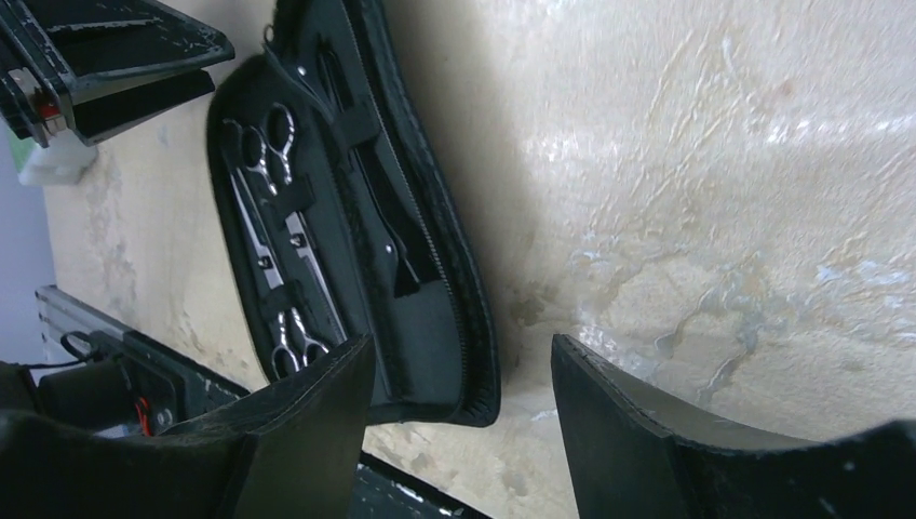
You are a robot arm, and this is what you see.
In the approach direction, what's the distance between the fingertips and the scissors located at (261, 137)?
roughly 6.0 in
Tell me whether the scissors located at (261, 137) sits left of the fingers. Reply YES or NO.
YES
